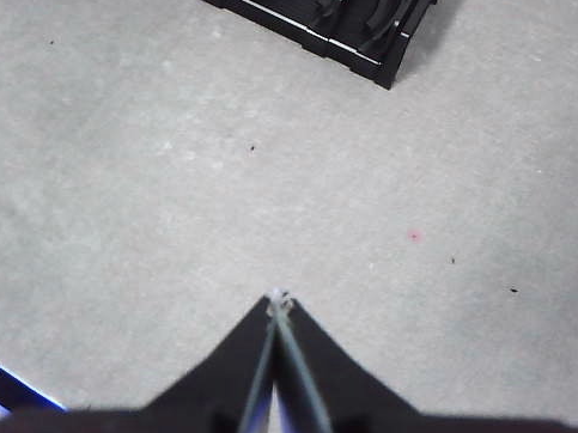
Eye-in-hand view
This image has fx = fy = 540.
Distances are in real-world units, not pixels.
* **point 35,231 to point 560,126 straight line:** 46.5cm
* **point 560,126 range from camera:** 48.7cm
* **distance from camera to point 524,264:** 45.0cm
* **depth to point 308,215:** 45.8cm
* **point 188,55 distance from lens:** 49.9cm
* **point 389,102 depth estimate:** 49.1cm
* **point 35,231 depth from viewpoint:** 44.6cm
